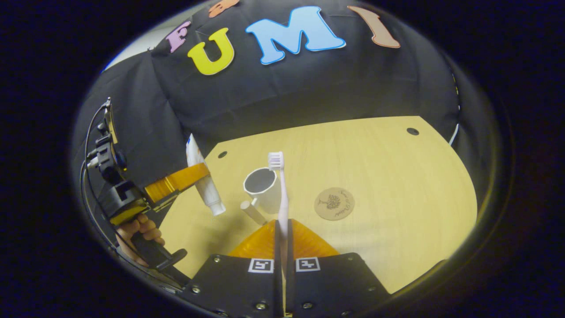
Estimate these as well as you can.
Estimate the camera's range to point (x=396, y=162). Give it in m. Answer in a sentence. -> Relative to the camera, point (x=396, y=162) sits at a depth of 0.296 m.
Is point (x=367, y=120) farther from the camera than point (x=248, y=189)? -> yes
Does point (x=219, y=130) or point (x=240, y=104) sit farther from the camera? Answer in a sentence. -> Comparing how far point (x=219, y=130) and point (x=240, y=104) are from the camera, the farther is point (x=219, y=130).
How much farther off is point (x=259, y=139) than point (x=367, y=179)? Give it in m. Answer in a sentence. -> The camera's distance to point (x=259, y=139) is greater than its distance to point (x=367, y=179) by 0.364 m.
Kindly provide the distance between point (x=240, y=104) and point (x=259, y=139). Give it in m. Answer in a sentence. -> In the real scene, point (x=240, y=104) and point (x=259, y=139) are separated by 0.227 m, point to point.
